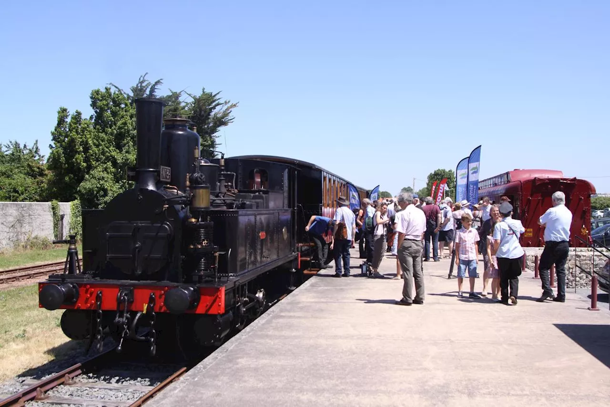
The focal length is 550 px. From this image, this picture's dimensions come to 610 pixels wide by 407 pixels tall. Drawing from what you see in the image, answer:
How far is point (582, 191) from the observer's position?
1822 cm

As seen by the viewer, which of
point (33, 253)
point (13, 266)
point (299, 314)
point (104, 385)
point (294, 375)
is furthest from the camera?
point (33, 253)

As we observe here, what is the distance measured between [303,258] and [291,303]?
341 cm

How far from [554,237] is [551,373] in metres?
3.75

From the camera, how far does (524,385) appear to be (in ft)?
15.5

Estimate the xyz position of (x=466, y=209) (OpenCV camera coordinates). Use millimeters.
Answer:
(3611, 128, 12203)

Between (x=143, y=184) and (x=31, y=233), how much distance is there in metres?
17.5

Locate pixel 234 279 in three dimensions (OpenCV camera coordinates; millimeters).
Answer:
(-860, 921, 6625)

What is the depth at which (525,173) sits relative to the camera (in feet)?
67.6

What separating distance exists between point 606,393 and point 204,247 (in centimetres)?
427

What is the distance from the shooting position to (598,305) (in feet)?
27.3

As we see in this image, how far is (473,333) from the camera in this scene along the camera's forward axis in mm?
6570

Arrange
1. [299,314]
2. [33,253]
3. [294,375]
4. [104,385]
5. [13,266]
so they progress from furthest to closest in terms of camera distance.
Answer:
[33,253] → [13,266] → [299,314] → [104,385] → [294,375]

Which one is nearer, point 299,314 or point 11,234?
point 299,314

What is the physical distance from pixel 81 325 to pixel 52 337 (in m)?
2.29

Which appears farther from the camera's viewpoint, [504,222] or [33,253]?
[33,253]

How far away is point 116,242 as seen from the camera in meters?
6.64

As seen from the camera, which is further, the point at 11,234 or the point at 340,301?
the point at 11,234

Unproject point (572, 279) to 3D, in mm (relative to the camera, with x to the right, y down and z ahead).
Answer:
(7968, 2271, 16234)

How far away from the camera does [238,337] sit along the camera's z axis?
20.9ft

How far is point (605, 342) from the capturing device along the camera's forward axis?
6.09 m

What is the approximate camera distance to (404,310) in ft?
25.9

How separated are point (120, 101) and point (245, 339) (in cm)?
2647
